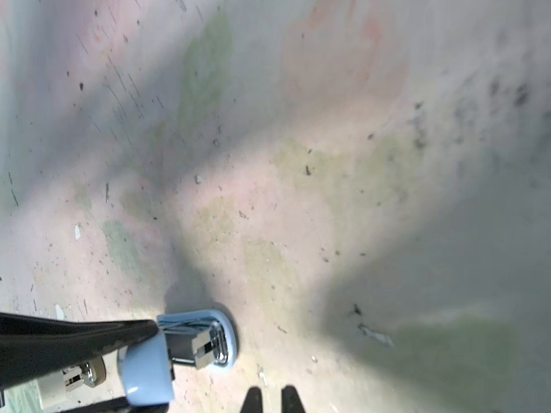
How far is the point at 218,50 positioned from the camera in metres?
0.128

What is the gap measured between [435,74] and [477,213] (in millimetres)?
38

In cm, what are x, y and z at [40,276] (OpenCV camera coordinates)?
(-24.0, 6.7, 28.0)

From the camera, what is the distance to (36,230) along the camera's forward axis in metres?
0.273

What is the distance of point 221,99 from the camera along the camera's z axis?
0.421 ft

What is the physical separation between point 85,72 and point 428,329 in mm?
231

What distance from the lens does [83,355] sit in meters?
0.092

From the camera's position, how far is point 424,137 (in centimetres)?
8.7

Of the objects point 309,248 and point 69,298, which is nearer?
point 309,248

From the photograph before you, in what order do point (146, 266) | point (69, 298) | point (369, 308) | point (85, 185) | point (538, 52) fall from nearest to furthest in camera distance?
1. point (538, 52)
2. point (369, 308)
3. point (146, 266)
4. point (85, 185)
5. point (69, 298)

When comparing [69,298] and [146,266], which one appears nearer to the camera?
[146,266]

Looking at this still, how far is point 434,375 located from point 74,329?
13.1 cm

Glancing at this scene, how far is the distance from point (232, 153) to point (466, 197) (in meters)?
0.086

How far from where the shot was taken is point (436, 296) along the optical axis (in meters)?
0.086

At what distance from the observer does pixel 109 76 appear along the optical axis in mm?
176

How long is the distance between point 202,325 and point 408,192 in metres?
0.104

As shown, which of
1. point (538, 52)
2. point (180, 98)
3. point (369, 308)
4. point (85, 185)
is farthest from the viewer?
point (85, 185)

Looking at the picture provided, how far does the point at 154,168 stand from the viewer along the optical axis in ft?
0.521

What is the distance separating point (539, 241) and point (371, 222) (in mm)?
41

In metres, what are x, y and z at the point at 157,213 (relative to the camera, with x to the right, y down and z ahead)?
(-0.066, 0.004, 0.160)

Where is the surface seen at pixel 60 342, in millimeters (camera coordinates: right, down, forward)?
(-71, 42, 89)

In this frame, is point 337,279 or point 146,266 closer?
point 337,279

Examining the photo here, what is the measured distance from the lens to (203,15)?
0.431ft
